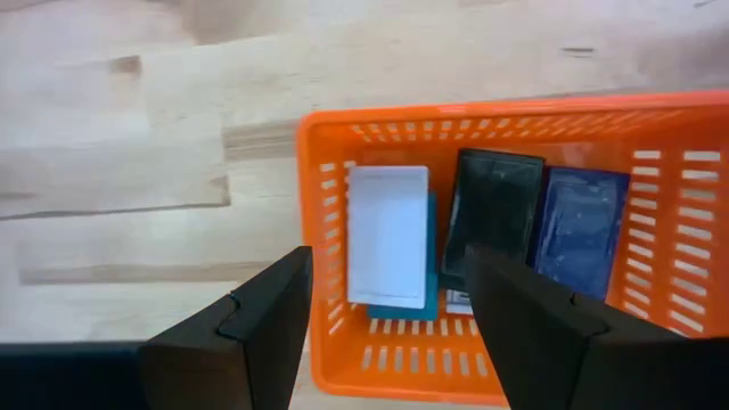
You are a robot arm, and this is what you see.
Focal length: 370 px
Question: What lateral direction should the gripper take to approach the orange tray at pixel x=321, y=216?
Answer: left

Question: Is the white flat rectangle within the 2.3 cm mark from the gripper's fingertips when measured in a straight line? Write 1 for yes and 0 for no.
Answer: 0

